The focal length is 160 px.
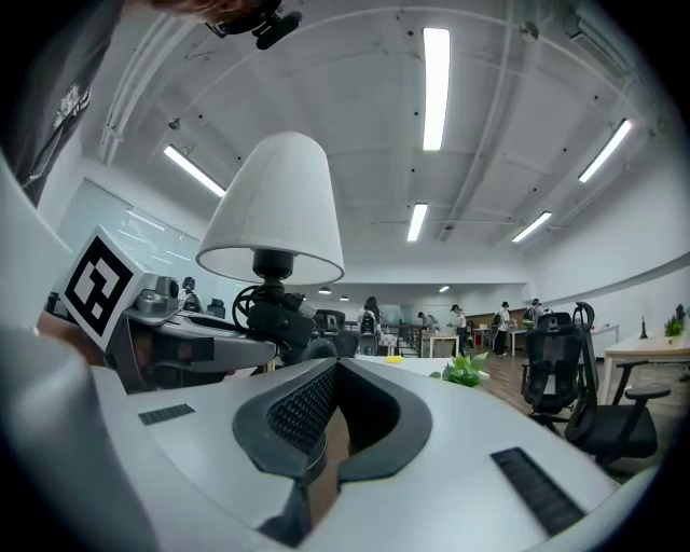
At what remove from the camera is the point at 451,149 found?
5.955 feet

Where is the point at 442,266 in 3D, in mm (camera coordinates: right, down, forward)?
(2590, -215, 3890)

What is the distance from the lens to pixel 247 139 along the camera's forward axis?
6.301ft

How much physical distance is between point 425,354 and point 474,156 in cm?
459.0

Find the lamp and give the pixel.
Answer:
[274, 205]

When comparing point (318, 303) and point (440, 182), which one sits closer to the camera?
point (440, 182)

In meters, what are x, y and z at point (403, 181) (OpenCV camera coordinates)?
(1.094, -1.702, 2.637)

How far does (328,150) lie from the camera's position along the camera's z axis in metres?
2.205

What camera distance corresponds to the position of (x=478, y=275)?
11.795 feet

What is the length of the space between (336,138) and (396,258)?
312.7 centimetres

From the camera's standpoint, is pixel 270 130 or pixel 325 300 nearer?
pixel 270 130

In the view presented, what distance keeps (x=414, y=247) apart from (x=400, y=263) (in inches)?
23.32

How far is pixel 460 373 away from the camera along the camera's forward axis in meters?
0.448

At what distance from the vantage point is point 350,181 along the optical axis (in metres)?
2.800

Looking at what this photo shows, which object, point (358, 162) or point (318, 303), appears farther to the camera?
point (318, 303)

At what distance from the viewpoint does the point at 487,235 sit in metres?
3.410

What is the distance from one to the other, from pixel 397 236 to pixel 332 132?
3.084 m

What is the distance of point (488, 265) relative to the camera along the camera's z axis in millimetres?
3533
